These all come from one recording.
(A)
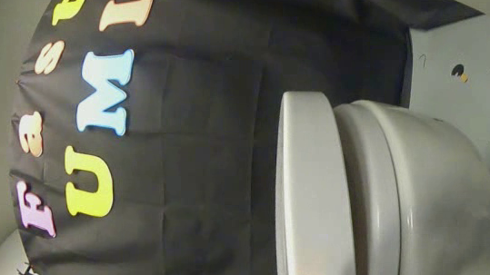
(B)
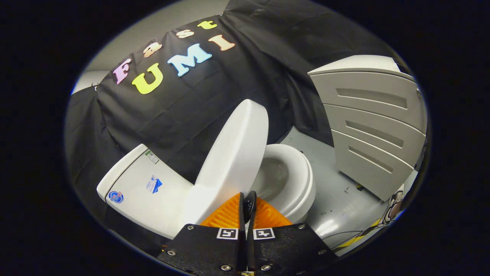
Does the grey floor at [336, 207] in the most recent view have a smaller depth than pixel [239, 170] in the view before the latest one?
yep
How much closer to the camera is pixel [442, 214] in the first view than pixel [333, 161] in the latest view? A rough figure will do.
417 mm
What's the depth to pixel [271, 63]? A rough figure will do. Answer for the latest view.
882 mm
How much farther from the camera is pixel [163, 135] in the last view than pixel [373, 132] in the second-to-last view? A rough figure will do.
696 mm
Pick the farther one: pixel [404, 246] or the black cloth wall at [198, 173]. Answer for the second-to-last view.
the black cloth wall at [198, 173]
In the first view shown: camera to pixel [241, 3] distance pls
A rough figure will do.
1041 mm
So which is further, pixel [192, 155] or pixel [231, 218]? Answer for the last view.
pixel [192, 155]
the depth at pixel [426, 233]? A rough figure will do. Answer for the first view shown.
125 mm
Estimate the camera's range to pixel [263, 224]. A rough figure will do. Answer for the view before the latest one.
1043 mm
